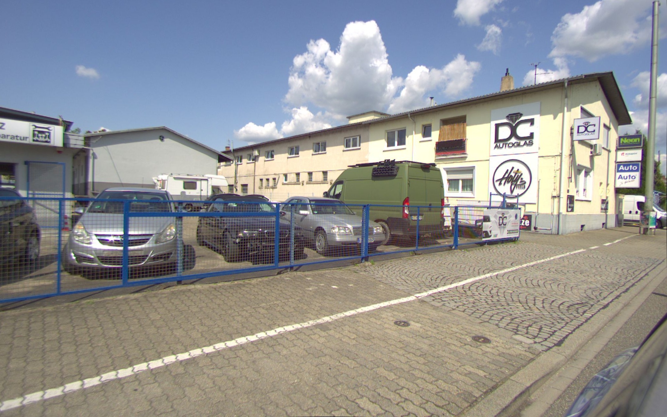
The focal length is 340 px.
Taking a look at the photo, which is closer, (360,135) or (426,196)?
(426,196)

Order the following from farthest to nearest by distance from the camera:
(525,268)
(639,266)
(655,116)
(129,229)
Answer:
(655,116) > (639,266) > (525,268) > (129,229)

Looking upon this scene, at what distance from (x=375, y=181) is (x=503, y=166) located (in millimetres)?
11325

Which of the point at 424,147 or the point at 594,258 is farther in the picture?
the point at 424,147

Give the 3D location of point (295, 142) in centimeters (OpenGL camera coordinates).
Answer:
(-329, 593, -3419)

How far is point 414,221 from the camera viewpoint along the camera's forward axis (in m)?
10.2

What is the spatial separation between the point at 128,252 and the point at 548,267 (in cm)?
835

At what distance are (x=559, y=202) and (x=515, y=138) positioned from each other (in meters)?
3.88

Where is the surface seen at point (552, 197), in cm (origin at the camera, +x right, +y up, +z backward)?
(1116, 31, -1719)

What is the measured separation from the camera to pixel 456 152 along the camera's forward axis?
2097cm

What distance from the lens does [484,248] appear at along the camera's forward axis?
10.6m

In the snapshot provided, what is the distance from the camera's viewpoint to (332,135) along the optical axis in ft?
98.3

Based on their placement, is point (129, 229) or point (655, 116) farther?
point (655, 116)

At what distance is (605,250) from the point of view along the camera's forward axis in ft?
37.6

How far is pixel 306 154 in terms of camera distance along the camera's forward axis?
1291 inches

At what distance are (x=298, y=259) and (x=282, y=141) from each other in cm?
2957

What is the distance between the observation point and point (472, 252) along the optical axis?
31.7ft

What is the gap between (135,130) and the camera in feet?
98.4

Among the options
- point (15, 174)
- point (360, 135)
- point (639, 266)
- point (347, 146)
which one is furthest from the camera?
point (347, 146)

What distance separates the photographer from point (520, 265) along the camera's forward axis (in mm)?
8142

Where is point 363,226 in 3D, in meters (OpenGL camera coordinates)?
(0.77, -0.46, -7.64)

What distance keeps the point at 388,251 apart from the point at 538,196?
12.6 metres

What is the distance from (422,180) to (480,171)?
1113 centimetres
